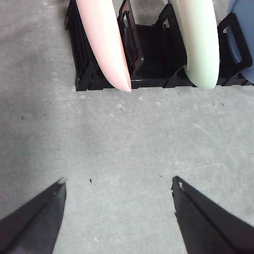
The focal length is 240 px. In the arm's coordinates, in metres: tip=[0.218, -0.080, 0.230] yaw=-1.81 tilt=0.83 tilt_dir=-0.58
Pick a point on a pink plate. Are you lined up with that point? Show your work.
Pink plate: pixel (102, 42)
Where the gripper would land if lowered straight down: (63, 214)
Offset right in the image ≈ 0.008 m
Offset up in the image ≈ 0.162 m
Image right, in the arm's axes = (cos(yaw), sin(yaw)) = (cos(-1.81), sin(-1.81)) = (-0.237, -0.972)
Image up, in the arm's axes = (-sin(yaw), cos(yaw)) = (0.972, -0.237)
Move = offset right * image right + offset up * image up = 0.008 * (-0.237, -0.972) + 0.162 * (0.972, -0.237) = (0.156, -0.046) m
Target = tip + move = (0.218, -0.080) + (0.156, -0.046) = (0.374, -0.126) m
Length of the move = sqrt(0.156^2 + (-0.046)^2) = 0.163 m
Lined up (within 0.02 m)? 0.163 >= 0.02, so no
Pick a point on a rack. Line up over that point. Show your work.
Rack: pixel (150, 53)
Where the gripper would land if lowered straight down: (63, 214)
Offset right in the image ≈ 0.122 m
Offset up in the image ≈ 0.265 m
Image right, in the arm's axes = (cos(yaw), sin(yaw)) = (cos(-1.81), sin(-1.81)) = (-0.237, -0.972)
Image up, in the arm's axes = (-sin(yaw), cos(yaw)) = (0.972, -0.237)
Move = offset right * image right + offset up * image up = 0.122 * (-0.237, -0.972) + 0.265 * (0.972, -0.237) = (0.229, -0.181) m
Target = tip + move = (0.218, -0.080) + (0.229, -0.181) = (0.447, -0.261) m
Length of the move = sqrt(0.229^2 + (-0.181)^2) = 0.292 m
Lined up already (within 0.02 m)? 0.292 >= 0.02, so no
